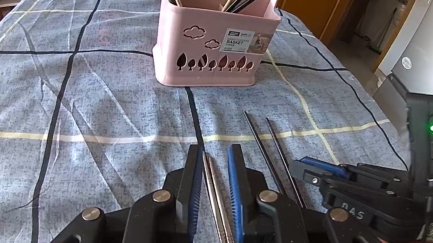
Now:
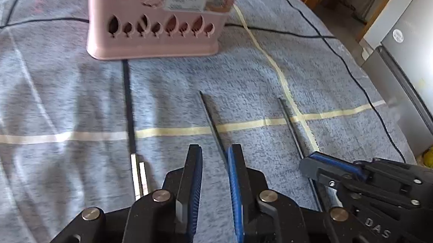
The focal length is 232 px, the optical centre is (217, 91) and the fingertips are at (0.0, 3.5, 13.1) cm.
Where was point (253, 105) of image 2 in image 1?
[283, 121]
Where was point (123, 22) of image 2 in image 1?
[190, 59]
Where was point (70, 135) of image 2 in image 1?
[154, 137]
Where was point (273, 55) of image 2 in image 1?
[296, 86]
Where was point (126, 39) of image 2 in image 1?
[189, 72]
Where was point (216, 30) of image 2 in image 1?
[254, 67]
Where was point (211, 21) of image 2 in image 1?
[251, 60]
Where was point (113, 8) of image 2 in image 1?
[184, 48]
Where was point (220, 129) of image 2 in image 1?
[261, 137]
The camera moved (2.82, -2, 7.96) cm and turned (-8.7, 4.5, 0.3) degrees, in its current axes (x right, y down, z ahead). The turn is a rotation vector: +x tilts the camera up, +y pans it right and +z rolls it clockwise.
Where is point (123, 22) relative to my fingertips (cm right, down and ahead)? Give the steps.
Same point in image 1: (190, 59)
Lens distortion: too large to triangulate
Depth ≈ 19.1 cm
Right of the camera ≈ -8.5 cm
Down from the camera ≈ -6.3 cm
Offset = (right, down, depth) − fingertips = (-8.5, -6.3, 19.1) − (0.0, 3.5, 13.1) = (-8.5, -9.8, 6.0) cm
Between the fingers? no
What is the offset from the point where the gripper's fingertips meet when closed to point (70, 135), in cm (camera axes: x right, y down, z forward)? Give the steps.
Same point in image 1: (154, 137)
Lens distortion: too large to triangulate
Depth ≈ 14.7 cm
Right of the camera ≈ -11.1 cm
Down from the camera ≈ 3.3 cm
Offset = (right, down, depth) − fingertips = (-11.1, 3.3, 14.7) − (0.0, 3.5, 13.1) = (-11.1, -0.2, 1.6) cm
Between the fingers? no
